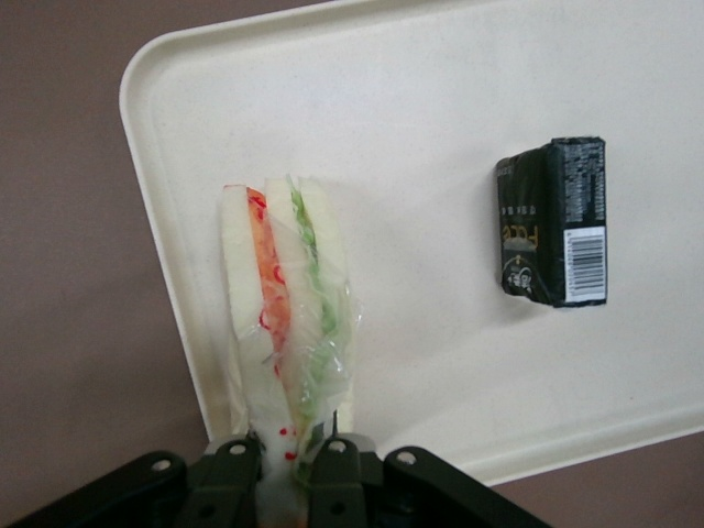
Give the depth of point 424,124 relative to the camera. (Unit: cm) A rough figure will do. Estimated at 22 centimeters.
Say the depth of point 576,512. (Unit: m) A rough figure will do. Around 0.26 meters.
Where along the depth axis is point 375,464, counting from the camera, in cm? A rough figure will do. The camera is 12 centimeters from point 375,464.
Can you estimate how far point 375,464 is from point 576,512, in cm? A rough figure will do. It comes to 21 centimeters.
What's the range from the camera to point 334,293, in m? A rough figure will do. About 0.16 meters from the camera.
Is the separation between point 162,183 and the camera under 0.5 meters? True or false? true
